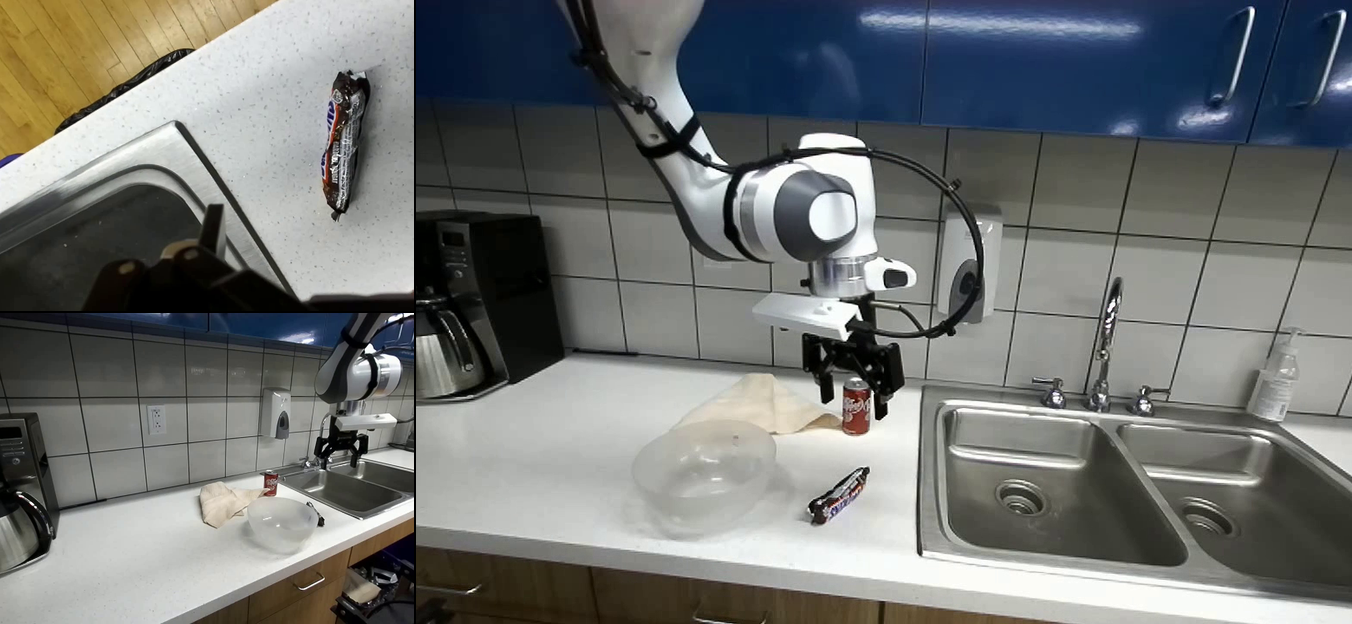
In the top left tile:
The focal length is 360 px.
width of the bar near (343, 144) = 0.030 meters.
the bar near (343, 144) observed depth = 0.324 meters.
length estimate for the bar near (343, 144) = 0.121 meters.
